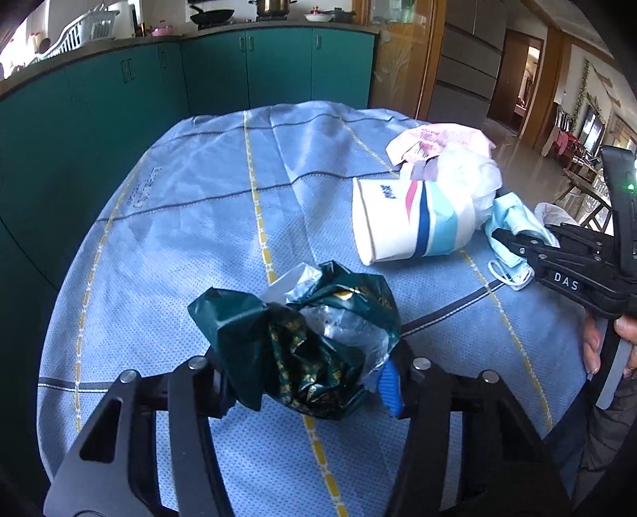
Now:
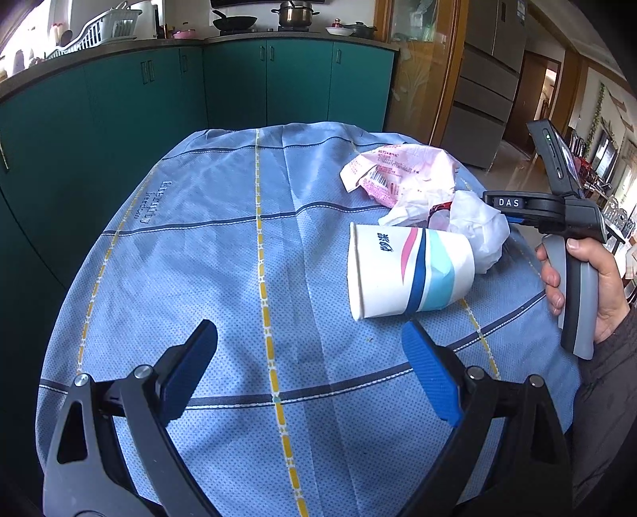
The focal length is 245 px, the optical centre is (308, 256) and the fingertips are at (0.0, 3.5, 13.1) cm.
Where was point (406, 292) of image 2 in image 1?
[414, 234]
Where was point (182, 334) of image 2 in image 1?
[184, 309]
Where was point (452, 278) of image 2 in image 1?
[455, 221]
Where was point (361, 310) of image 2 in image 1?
[372, 252]
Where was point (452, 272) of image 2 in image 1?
[454, 215]
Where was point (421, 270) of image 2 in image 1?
[425, 214]
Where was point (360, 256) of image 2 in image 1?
[367, 203]
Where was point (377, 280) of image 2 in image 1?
[385, 223]
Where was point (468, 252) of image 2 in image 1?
[467, 200]
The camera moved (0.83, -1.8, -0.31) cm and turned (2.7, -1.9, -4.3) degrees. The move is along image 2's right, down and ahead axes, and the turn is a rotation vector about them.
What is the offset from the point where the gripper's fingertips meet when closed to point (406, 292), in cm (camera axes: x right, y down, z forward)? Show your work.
Same point in image 1: (414, 234)
Lens distortion: too large to triangulate
Depth: about 14.0 cm
Right of the camera: about 6.0 cm
Down from the camera: about 2.3 cm
From the fingertips = (right, down, depth) - fingertips = (6.0, 2.3, 14.0) - (0.0, 3.5, 13.1) = (6.0, -1.2, 0.9) cm
Between the fingers? no
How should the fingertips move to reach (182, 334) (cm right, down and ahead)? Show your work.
Same point in image 1: (184, 309)
Lens distortion: too large to triangulate
Depth: about 14.0 cm
Right of the camera: about -8.3 cm
Down from the camera: about 5.2 cm
From the fingertips = (right, down, depth) - fingertips = (-8.3, 5.2, 14.0) - (0.0, 3.5, 13.1) = (-8.3, 1.7, 0.9) cm
Between the fingers? no
